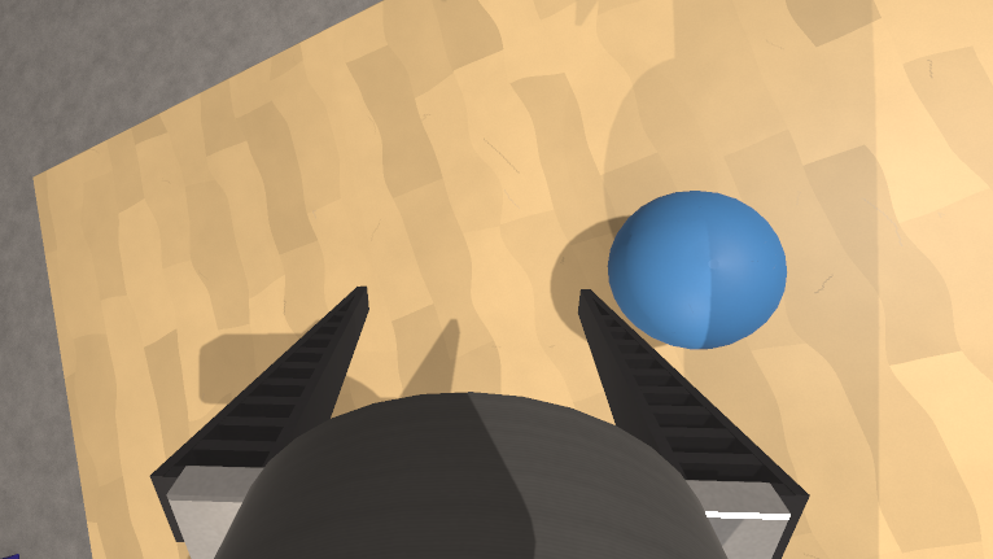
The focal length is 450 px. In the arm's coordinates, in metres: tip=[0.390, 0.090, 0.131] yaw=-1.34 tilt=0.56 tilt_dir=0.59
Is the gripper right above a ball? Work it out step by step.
Ball: at (696, 270)
Going straight down, the gripper lands at: (515, 297)
Gap right in the image ≈ 0.074 m
Gap up in the image ≈ 0.011 m
Image right, in the arm's axes = (cos(yaw), sin(yaw)) = (cos(-1.34), sin(-1.34)) = (0.229, -0.973)
Image up, in the arm's axes = (-sin(yaw), cos(yaw)) = (0.973, 0.229)
Move = gap right × image right + gap up × image up = 0.074 × (0.229, -0.973) + 0.011 × (0.973, 0.229) = (0.028, -0.069) m
New position = tip + move = (0.390, 0.090) + (0.028, -0.069) = (0.418, 0.021) m
Distance to move = √(0.028² + (-0.069)²) = 0.074 m
Lined up (within 0.02 m)? 0.074 ≥ 0.02, so no
